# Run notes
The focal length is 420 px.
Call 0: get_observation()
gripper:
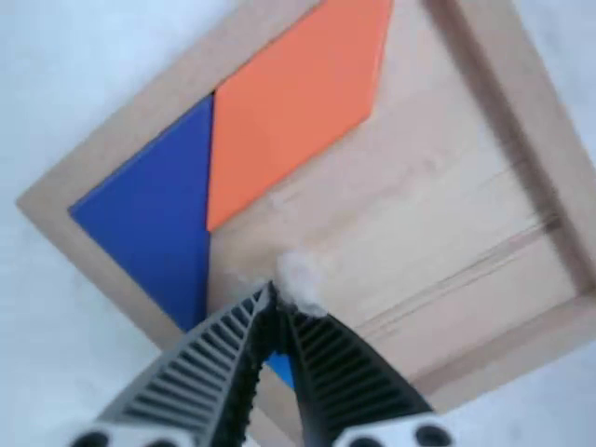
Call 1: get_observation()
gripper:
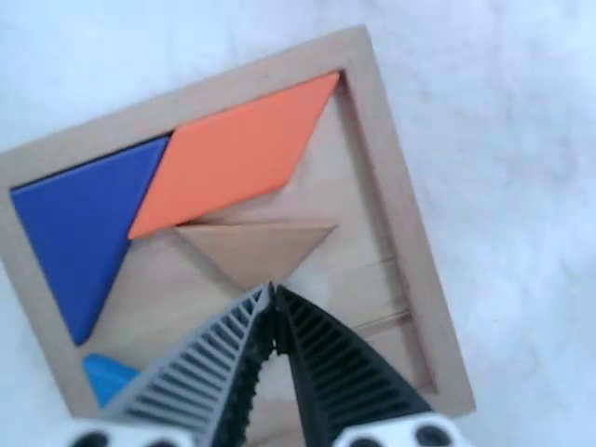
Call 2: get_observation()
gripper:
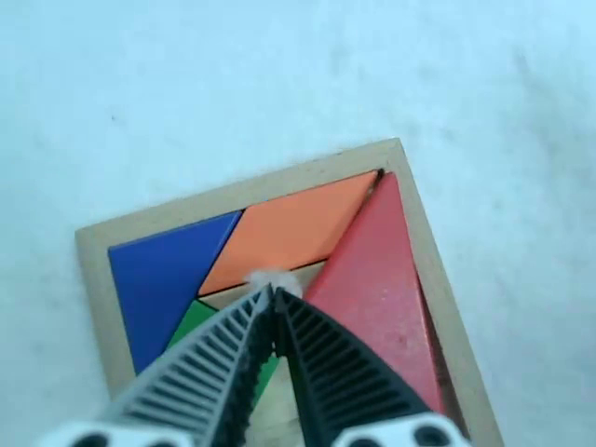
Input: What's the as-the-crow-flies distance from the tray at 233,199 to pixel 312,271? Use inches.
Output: I get 1.4 inches.
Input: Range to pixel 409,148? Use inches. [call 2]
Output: The depth is 5.7 inches.
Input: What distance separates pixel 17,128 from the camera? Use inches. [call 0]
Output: Maybe 3.9 inches.
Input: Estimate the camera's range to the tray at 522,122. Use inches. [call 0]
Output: 3.7 inches from the camera.
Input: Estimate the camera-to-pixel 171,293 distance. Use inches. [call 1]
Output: Close to 4.9 inches.
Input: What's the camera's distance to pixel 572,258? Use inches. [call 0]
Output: About 4.3 inches from the camera.
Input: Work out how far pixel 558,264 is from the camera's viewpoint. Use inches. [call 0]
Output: Looks like 4.4 inches.
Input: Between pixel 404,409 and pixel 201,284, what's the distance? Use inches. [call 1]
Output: The distance is about 2.6 inches.
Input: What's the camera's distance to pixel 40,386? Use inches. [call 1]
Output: Pixel 40,386 sits about 5.2 inches away.
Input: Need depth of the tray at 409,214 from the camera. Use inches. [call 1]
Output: Roughly 4.8 inches from the viewpoint.
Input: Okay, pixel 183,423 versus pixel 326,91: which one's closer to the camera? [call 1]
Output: Pixel 183,423 is closest.
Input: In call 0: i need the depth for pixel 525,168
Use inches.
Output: It's about 4.0 inches away.
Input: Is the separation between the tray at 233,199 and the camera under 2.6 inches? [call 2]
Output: no
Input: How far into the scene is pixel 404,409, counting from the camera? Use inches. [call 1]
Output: Its depth is about 3.4 inches.
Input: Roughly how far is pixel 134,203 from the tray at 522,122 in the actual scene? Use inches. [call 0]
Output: Around 3.5 inches.
